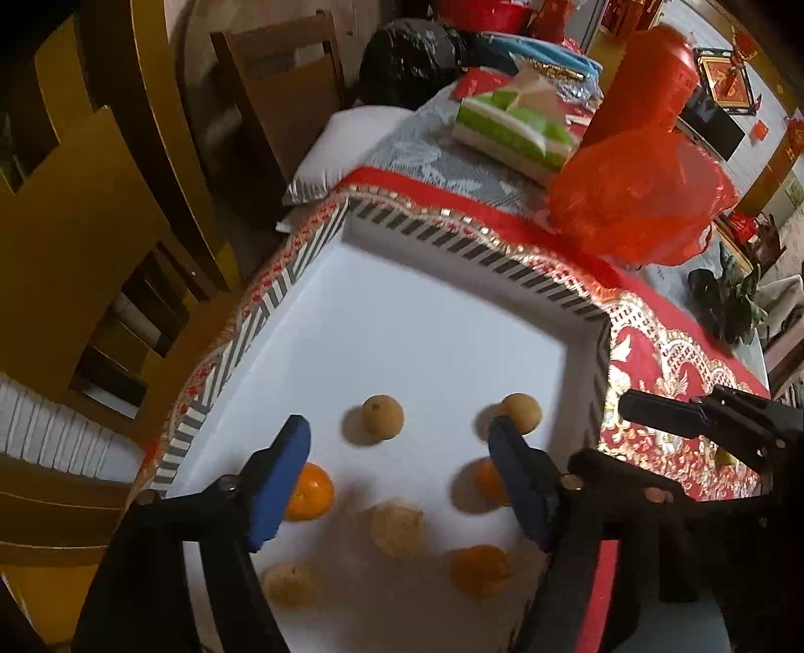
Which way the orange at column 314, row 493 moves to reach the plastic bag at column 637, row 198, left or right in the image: right.
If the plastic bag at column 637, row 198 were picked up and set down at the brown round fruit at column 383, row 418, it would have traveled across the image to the left.
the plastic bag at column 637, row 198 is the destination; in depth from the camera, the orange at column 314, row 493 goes farther
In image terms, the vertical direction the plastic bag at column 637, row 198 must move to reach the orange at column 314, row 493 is down.
